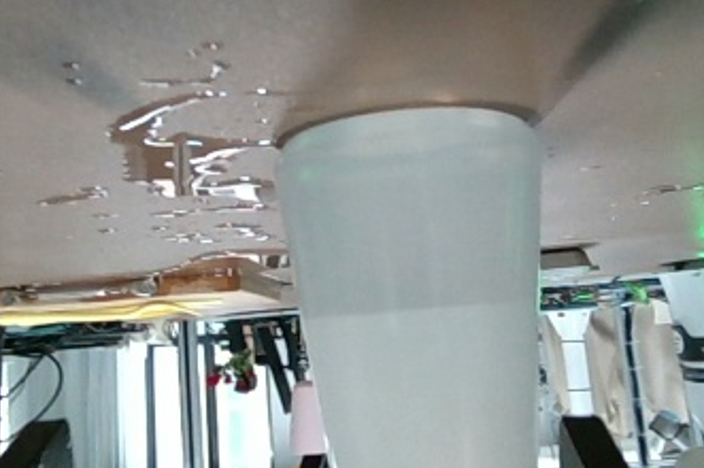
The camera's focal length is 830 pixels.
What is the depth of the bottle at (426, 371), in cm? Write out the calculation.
True size: about 5.3 cm
Opposite edges: (316, 376), (537, 367)
Apparent size = sqrt((537 - 316)^2 + (376 - 367)^2) = 221 px
Distance from the camera = focal length * true size / apparent size = 830 * 5.3 / 221 = 19.9 cm
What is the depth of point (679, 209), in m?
0.484
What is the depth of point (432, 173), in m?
0.190
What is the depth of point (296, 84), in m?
0.166
